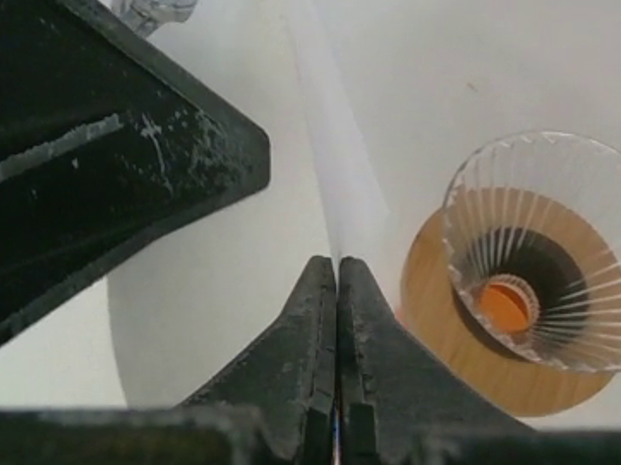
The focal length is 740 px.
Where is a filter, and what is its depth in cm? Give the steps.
Location: (565, 235)
Opposite edges: (567, 134), (567, 368)
Size in the image = 368 − 134 = 234 px
Actual size ≈ 9.1 cm
Depth = focal length × actual size / size in the image = 740 × 9.1 / 234 = 28.8 cm
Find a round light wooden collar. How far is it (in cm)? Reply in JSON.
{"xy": [529, 390], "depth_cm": 29.0}
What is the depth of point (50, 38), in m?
0.106
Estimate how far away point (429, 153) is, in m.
0.508
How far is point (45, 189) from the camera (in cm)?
11.1
